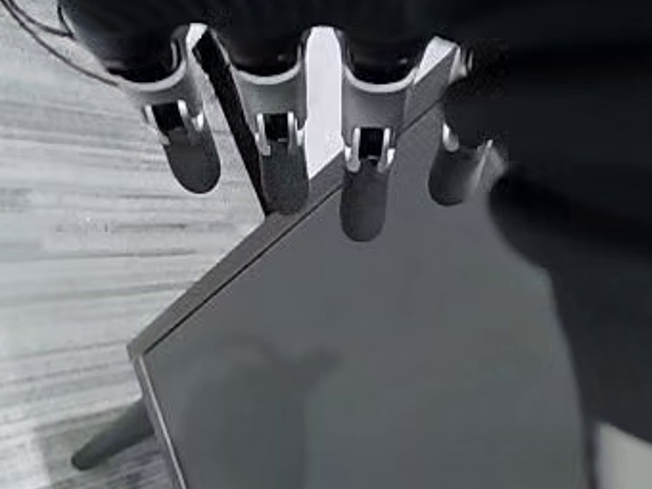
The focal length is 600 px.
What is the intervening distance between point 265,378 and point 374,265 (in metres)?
0.114

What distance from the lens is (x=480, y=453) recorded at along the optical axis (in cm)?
27.9

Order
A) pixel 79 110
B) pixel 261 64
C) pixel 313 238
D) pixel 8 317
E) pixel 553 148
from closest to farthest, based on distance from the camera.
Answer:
1. pixel 553 148
2. pixel 261 64
3. pixel 313 238
4. pixel 8 317
5. pixel 79 110

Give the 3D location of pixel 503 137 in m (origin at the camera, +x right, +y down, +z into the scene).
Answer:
(0.020, -0.012, 0.068)

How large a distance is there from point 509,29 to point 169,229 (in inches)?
31.72

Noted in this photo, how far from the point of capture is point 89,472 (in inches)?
23.76

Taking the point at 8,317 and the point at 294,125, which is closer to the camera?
the point at 294,125

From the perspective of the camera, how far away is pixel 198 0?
0.084 metres

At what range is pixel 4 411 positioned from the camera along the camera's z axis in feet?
1.913

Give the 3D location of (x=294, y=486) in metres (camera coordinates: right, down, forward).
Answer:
(-0.019, 0.151, 0.359)

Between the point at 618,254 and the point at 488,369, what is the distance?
23.1cm

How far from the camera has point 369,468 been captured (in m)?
0.322

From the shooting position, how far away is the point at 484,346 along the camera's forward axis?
0.909 ft

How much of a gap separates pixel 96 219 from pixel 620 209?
0.777 metres

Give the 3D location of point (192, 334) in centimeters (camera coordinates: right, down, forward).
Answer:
(-9.5, 6.5, 42.2)

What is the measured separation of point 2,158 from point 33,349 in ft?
0.800

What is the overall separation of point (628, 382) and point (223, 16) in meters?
0.072

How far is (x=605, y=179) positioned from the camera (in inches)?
2.21

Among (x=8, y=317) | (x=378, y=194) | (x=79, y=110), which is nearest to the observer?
(x=378, y=194)

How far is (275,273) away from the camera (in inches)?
14.40

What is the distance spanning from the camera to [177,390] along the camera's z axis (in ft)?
1.437

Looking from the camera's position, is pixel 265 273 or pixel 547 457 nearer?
pixel 547 457

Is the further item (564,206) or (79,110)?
(79,110)
